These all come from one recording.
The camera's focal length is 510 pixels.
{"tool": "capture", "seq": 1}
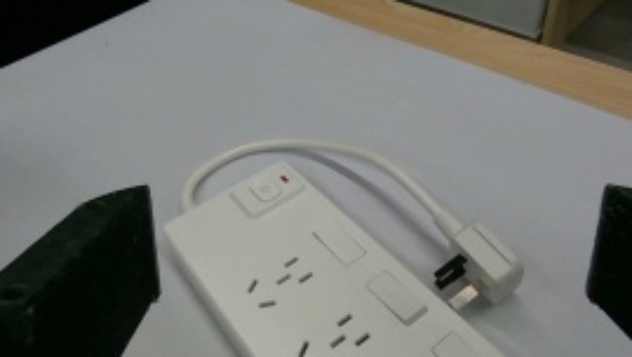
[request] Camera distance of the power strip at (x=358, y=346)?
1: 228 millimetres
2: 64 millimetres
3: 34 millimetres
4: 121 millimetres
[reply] 1
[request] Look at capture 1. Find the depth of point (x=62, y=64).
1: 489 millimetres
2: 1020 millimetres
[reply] 1
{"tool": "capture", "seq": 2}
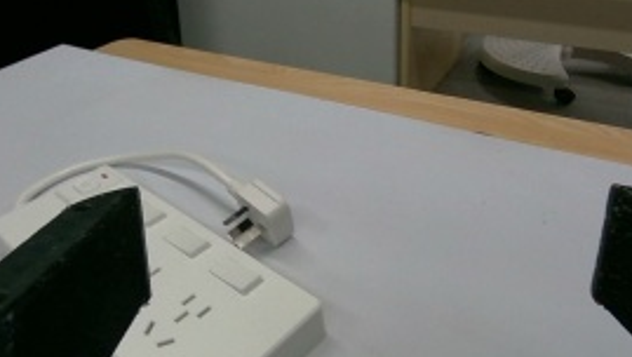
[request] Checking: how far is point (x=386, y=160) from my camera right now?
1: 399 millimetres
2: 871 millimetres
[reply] 1
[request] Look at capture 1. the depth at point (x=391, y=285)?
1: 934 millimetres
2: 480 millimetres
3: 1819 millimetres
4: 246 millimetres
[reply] 4
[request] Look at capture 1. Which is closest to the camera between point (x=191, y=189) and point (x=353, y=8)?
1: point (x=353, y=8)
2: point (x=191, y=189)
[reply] 2
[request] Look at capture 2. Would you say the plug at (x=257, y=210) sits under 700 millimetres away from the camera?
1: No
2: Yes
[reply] 2
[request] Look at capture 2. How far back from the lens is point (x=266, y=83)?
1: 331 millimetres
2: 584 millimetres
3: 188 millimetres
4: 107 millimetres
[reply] 2
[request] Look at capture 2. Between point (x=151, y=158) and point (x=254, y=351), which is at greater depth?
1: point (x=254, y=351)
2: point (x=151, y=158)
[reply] 2
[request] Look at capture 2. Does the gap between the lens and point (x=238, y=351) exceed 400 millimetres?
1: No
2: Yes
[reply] 1
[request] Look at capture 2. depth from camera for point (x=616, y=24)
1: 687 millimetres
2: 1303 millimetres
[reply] 2
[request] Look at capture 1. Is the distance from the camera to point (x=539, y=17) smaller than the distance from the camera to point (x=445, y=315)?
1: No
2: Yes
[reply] 1
